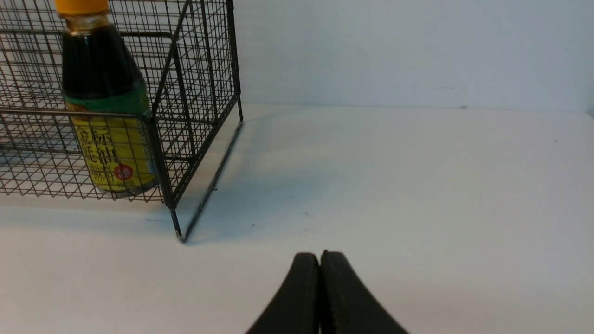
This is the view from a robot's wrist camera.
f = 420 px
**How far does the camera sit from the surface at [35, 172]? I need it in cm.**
45.0 cm.

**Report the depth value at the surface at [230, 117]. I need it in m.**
0.535 m.

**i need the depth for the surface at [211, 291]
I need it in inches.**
12.0 in.

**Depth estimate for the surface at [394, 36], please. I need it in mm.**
494 mm.

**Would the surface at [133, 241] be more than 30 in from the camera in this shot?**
No.

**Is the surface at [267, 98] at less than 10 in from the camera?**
No.

